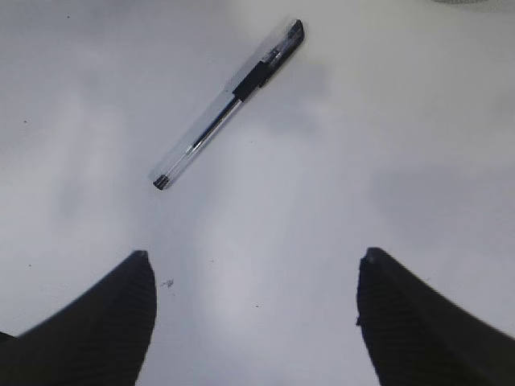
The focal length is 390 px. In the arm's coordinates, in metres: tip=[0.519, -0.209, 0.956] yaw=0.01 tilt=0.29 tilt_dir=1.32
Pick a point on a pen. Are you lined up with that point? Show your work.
Pen: pixel (278, 55)
Going straight down, the gripper lands at: (233, 180)
Gap right in the picture ≈ 0.032 m
Gap up in the picture ≈ 0.086 m
Picture right, in the arm's axes = (cos(yaw), sin(yaw)) = (cos(0.01), sin(0.01)) = (1.000, 0.010)
Picture up, in the arm's axes = (-sin(yaw), cos(yaw)) = (-0.010, 1.000)
Move = gap right × picture right + gap up × picture up = 0.032 × (1.000, 0.010) + 0.086 × (-0.010, 1.000) = (0.031, 0.086) m
Goal = tip + move = (0.519, -0.209) + (0.031, 0.086) = (0.550, -0.123) m
Length of the move = √(0.031² + 0.086²) = 0.091 m
Lined up (within 0.02 m)? 0.091 ≥ 0.02, so no
